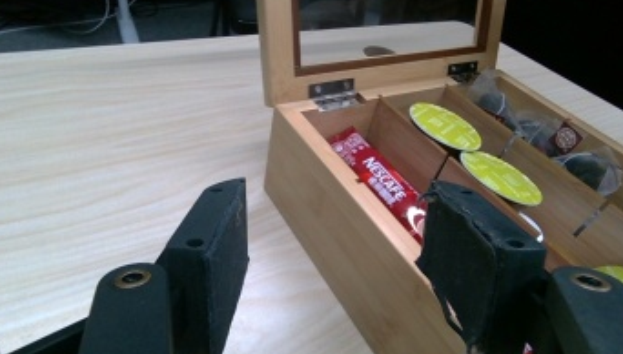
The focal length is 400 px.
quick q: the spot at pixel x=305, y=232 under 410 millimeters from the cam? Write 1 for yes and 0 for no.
1

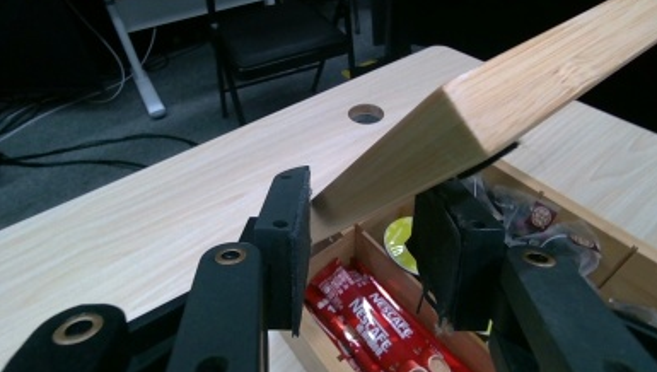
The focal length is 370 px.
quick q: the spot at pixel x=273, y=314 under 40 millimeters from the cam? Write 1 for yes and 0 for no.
0

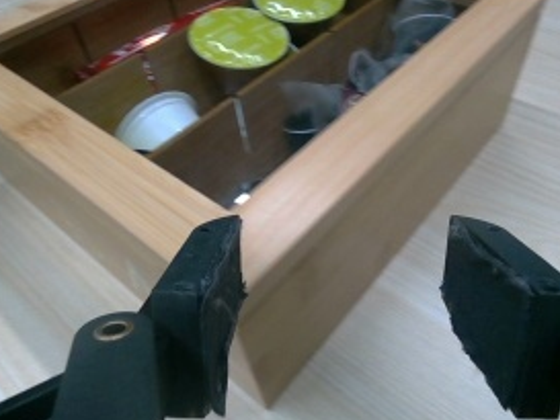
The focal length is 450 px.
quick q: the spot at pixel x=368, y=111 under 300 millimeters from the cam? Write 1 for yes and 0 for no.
1

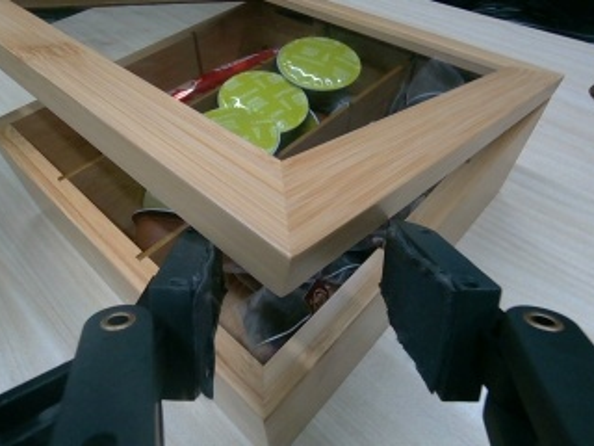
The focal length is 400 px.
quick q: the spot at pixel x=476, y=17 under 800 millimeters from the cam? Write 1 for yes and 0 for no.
1

